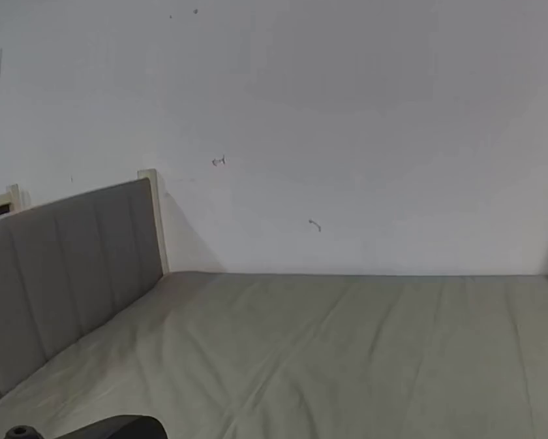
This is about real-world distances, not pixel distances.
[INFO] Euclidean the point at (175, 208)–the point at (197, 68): 1.6 feet
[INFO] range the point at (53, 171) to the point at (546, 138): 6.4 feet
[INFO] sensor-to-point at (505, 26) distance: 3.0 feet
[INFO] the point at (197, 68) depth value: 4.1 feet
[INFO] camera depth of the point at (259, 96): 4.0 feet
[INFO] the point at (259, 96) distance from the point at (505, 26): 2.8 feet
